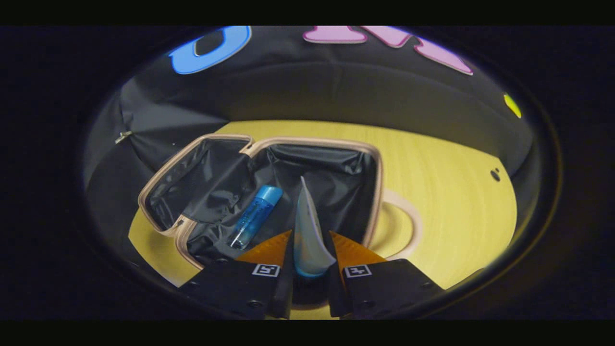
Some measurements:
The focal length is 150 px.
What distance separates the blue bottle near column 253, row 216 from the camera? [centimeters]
20.7 cm

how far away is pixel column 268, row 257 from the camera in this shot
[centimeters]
8.6 cm

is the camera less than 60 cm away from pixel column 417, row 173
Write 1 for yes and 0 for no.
1

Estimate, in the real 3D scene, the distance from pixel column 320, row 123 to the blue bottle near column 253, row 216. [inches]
15.7 in

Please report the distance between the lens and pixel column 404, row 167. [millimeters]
257 mm

